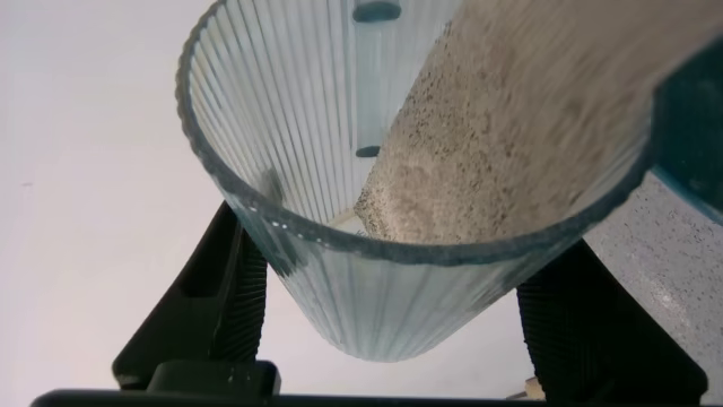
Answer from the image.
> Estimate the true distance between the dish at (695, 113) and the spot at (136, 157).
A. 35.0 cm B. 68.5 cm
A
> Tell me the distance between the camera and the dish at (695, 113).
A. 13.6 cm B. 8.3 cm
A
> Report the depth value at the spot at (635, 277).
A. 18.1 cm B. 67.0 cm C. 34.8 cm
C
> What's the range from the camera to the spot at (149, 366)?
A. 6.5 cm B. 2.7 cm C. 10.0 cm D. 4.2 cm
A
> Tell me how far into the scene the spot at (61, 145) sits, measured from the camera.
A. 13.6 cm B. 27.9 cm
B
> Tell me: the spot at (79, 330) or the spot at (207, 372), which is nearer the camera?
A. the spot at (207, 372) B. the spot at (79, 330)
A
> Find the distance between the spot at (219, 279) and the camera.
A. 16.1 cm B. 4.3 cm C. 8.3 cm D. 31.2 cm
C
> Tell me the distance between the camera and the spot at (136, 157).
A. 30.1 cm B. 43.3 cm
A
